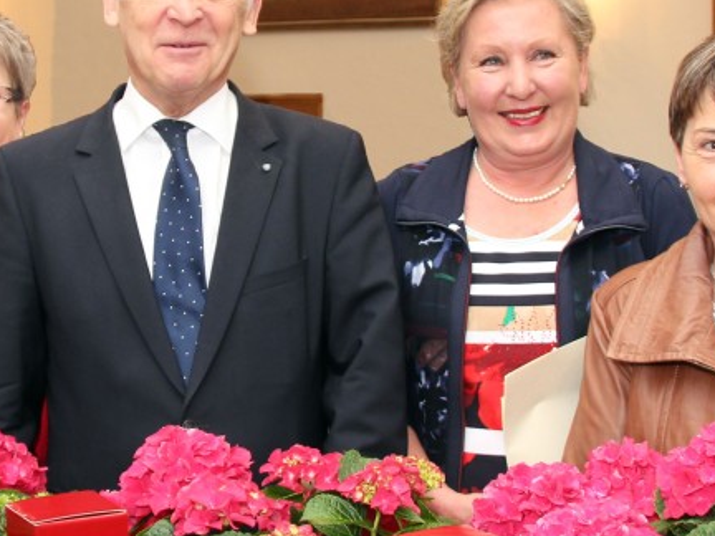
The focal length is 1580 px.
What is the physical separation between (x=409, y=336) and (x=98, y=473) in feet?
1.91

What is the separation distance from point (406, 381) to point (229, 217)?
0.44 meters

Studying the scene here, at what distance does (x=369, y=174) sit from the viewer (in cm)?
264

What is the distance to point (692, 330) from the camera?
2.19 m

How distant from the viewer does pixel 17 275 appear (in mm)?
2487

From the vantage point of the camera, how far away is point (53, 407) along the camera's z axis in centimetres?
254

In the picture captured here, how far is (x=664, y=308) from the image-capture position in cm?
224

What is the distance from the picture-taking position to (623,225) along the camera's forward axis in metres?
2.65

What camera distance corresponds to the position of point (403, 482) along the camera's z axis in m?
1.59

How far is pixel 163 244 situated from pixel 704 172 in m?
0.84

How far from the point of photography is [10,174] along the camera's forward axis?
2519 mm

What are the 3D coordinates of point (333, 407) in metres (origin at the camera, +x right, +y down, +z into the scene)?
(-0.04, 0.23, 2.53)

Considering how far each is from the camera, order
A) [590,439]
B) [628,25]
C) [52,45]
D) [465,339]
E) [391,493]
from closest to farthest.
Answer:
1. [391,493]
2. [590,439]
3. [465,339]
4. [628,25]
5. [52,45]

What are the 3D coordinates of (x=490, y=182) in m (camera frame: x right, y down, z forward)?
(0.24, -0.15, 2.80)

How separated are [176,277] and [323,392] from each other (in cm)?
31

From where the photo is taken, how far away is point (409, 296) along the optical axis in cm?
271

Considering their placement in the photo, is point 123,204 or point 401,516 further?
point 123,204

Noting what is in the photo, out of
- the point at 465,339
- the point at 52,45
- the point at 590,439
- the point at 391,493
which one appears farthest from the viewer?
the point at 52,45

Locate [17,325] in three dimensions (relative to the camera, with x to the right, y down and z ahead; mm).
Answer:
(-535, 90, 2480)

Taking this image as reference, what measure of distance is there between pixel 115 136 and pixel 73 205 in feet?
0.45

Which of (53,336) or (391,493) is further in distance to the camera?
(53,336)

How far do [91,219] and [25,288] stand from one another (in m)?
0.15

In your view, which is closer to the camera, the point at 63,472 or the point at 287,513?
the point at 287,513
